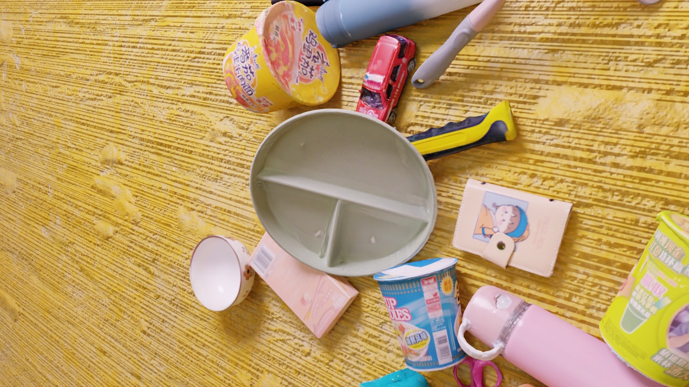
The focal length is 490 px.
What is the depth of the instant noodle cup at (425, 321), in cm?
56.2
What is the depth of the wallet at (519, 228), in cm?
54.4
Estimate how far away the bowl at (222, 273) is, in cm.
76.0
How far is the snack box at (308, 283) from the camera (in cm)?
68.8
